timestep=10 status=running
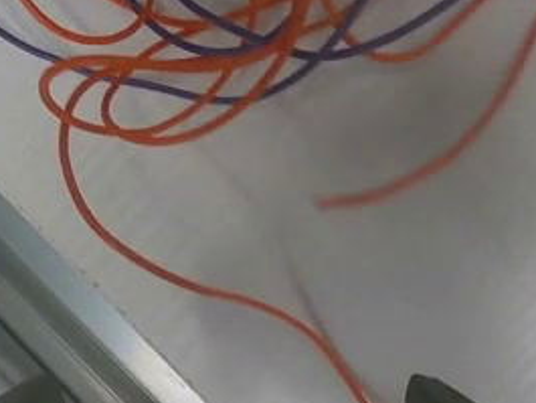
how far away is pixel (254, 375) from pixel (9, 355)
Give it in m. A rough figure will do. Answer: 0.07 m.
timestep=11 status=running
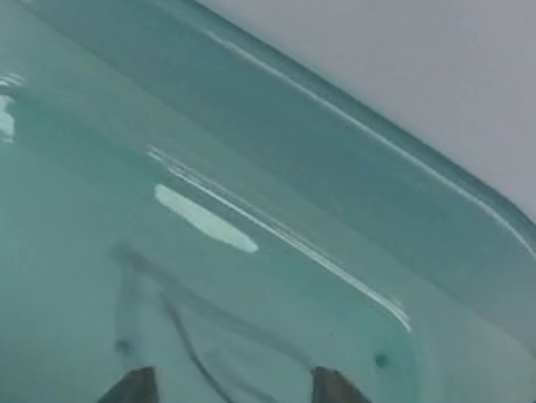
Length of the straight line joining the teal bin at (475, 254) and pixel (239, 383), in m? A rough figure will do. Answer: 0.13 m.
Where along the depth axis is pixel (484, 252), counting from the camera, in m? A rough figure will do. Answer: 0.38 m.
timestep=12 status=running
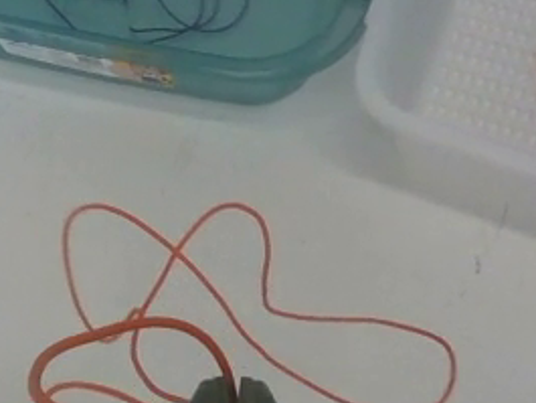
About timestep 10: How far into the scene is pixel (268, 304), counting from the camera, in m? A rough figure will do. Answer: 0.19 m.
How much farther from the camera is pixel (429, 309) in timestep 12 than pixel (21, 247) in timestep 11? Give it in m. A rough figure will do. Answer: 0.16 m.
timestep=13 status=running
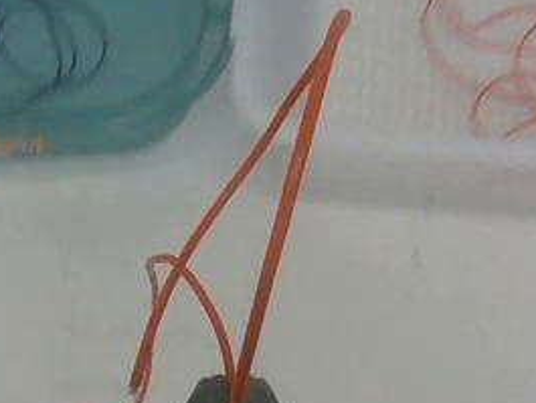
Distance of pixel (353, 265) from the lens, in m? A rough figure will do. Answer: 0.51 m.
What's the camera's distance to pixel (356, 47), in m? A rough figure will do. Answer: 0.57 m.
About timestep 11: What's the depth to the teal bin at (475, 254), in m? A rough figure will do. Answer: 0.38 m.
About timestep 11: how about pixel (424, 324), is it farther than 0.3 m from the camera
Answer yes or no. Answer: Yes.
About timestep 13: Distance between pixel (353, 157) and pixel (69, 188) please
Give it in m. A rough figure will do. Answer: 0.21 m.
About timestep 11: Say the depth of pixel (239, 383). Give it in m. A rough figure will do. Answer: 0.38 m.
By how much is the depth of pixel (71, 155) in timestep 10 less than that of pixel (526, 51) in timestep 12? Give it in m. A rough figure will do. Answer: 0.42 m.
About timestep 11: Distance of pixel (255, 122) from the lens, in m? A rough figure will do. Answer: 0.39 m.
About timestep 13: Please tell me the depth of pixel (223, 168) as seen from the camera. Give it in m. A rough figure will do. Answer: 0.54 m.
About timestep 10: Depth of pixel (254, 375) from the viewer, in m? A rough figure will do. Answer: 0.20 m.
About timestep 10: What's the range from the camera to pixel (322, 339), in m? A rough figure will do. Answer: 0.19 m.
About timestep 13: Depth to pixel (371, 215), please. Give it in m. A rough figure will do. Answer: 0.52 m.
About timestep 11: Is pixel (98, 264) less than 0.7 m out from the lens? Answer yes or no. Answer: Yes.
